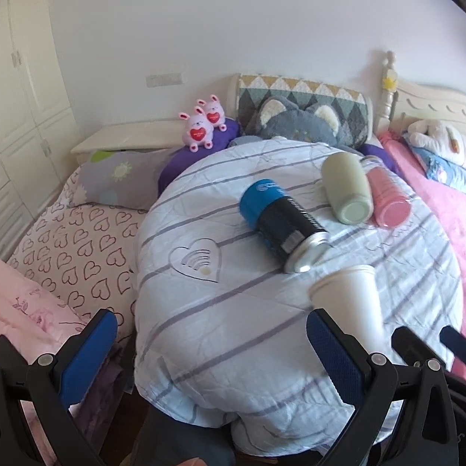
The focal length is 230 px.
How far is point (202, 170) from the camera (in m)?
0.421
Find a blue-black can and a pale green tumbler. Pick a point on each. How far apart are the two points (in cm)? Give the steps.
Blue-black can: at (288, 229), depth ≈ 22.9 cm
Pale green tumbler: at (346, 185), depth ≈ 27.9 cm
Gap in the image plane ≈ 13.2 cm
Depth gap = 27.9 - 22.9 = 5.0 cm
Straight-line distance = √(gap in the image plane² + depth gap²) = √(13.2² + 5.0²) = 14.1 cm
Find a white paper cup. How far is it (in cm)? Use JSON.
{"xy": [348, 294], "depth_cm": 16.9}
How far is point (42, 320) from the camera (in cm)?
49.0
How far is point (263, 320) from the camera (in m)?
0.221
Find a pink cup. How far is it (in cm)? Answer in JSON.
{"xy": [392, 203], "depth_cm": 25.9}
